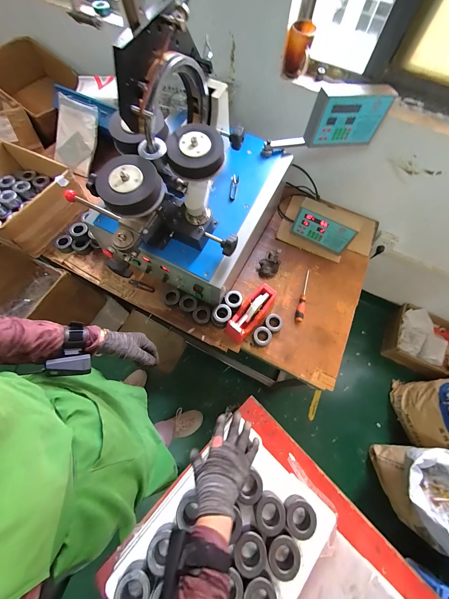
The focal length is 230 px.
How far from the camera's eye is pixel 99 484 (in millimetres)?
425

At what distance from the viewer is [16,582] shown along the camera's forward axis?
0.20m

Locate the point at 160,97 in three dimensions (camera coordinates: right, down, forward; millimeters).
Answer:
(-255, -815, 895)

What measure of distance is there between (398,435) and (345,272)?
982mm

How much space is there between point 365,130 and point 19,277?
1432 mm

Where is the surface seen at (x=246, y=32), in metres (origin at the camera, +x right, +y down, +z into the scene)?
(0.072, -0.852, 0.684)

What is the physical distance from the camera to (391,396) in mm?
1321

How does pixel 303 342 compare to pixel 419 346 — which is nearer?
pixel 303 342

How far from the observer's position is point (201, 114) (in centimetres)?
62.0

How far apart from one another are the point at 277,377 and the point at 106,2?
1.84 meters

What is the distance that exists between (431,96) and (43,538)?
1280mm

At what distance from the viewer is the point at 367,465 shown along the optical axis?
1.21 m

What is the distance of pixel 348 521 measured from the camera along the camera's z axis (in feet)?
1.99

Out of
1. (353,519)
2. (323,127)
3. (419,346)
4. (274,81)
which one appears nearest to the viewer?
(353,519)

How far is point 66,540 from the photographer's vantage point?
37.2 centimetres

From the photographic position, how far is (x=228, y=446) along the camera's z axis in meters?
0.48

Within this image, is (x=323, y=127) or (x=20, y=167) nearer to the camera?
(x=323, y=127)

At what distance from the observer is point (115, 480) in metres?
0.46

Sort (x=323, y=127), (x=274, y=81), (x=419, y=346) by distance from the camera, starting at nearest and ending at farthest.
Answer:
(x=323, y=127) → (x=274, y=81) → (x=419, y=346)

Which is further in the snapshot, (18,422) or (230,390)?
(230,390)

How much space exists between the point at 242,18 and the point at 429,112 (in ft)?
2.17

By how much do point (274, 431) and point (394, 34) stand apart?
1.17 m

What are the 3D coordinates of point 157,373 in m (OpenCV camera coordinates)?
(-0.359, 0.391, 1.321)
